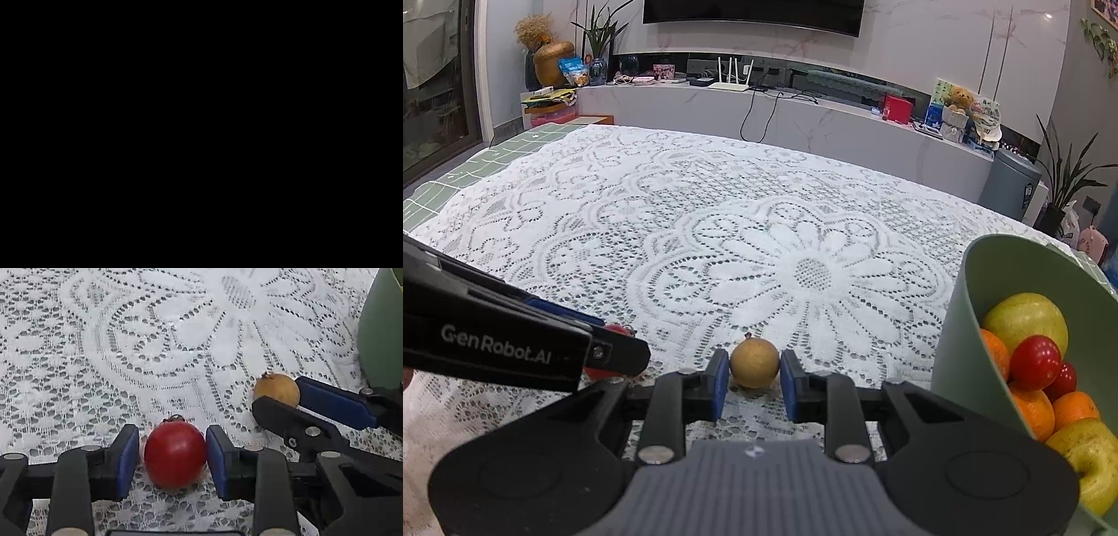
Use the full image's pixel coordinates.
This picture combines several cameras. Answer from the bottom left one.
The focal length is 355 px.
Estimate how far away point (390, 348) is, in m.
0.212
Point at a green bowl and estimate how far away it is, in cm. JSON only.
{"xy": [396, 338], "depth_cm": 20.5}
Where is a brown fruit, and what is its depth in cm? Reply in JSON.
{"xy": [276, 390], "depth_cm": 19.0}
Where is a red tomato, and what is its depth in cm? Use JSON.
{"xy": [176, 454], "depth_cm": 13.9}
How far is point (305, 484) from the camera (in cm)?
9.2
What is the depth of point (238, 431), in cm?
19.2
